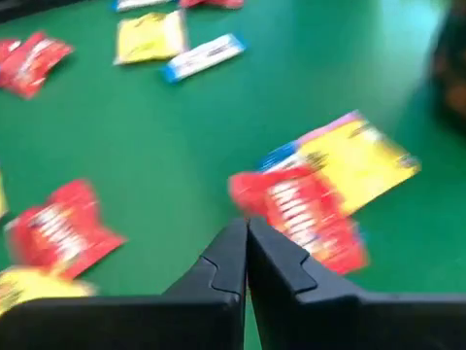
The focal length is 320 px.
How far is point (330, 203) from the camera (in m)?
0.220
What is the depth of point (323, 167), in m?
0.249
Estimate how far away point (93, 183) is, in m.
0.278
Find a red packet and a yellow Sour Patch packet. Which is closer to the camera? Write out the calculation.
Red packet: at (60, 237), depth ≈ 24.2 cm
Yellow Sour Patch packet: at (150, 34), depth ≈ 37.3 cm
Depths: 24.2 < 37.3
Answer: red packet
